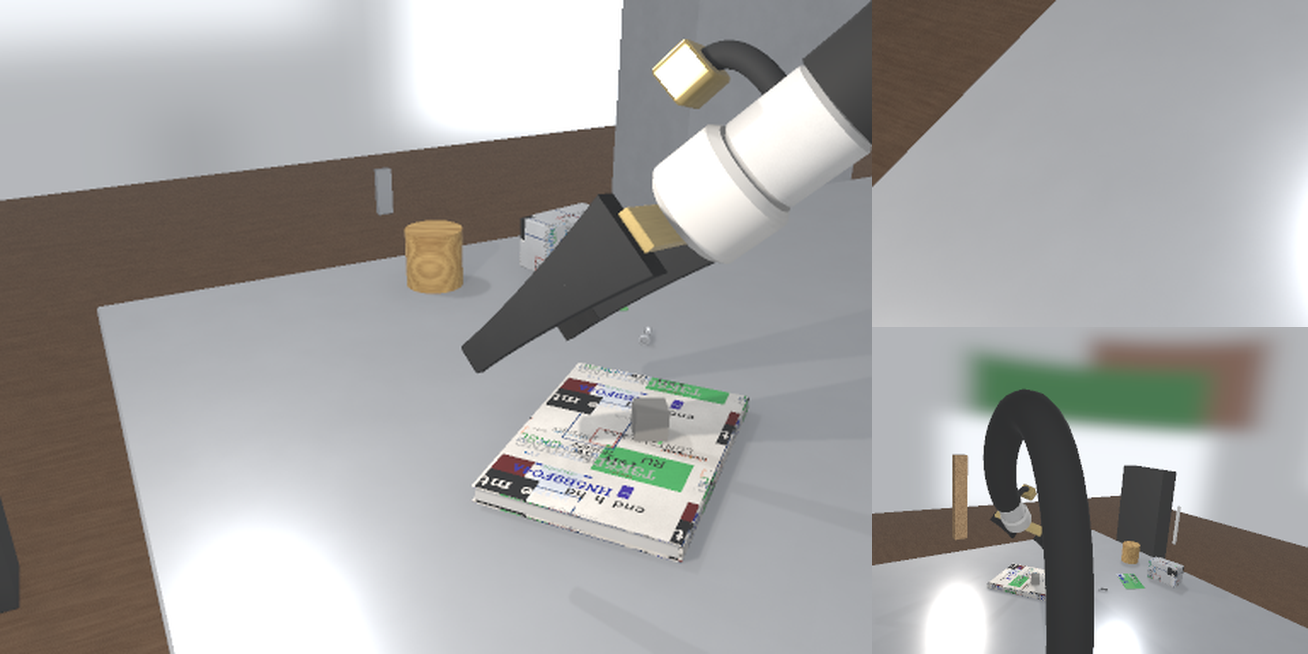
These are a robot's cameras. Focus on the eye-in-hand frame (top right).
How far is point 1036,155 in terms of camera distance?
343mm

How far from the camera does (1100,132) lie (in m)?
0.341

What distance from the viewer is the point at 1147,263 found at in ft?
0.921

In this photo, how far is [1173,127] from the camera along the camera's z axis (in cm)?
32.7

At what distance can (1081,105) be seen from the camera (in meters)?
0.358

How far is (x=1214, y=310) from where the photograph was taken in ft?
0.844

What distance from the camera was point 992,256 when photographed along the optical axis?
309 mm

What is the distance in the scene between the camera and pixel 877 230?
0.342 meters

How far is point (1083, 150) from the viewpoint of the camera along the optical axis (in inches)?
13.21
